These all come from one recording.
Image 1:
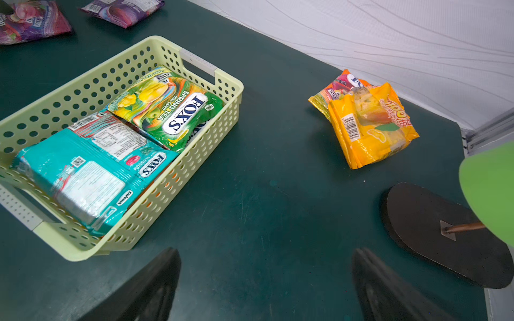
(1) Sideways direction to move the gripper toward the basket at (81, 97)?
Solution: Left
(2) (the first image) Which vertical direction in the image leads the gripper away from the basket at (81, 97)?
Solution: Down
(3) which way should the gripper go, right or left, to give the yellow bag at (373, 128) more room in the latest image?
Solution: Left
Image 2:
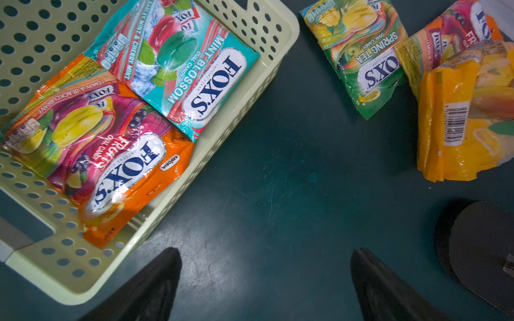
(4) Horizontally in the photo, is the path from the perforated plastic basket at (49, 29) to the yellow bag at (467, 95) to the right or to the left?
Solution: Right
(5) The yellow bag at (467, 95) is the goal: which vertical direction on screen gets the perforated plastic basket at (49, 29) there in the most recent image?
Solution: Down
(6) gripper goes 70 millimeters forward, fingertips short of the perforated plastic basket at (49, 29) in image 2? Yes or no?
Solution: Yes
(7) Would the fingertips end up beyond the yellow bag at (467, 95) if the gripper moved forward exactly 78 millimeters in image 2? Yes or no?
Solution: No
